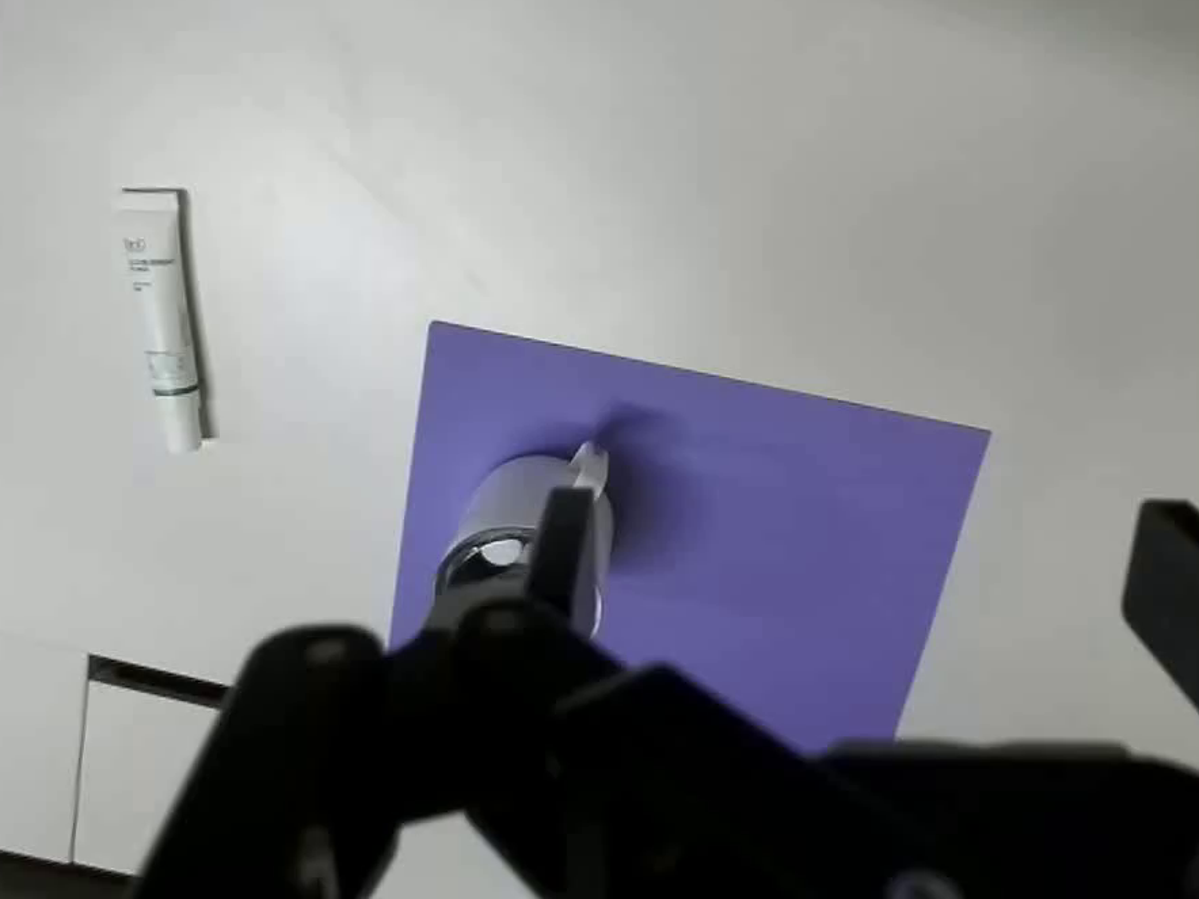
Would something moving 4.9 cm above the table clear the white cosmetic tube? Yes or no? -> yes
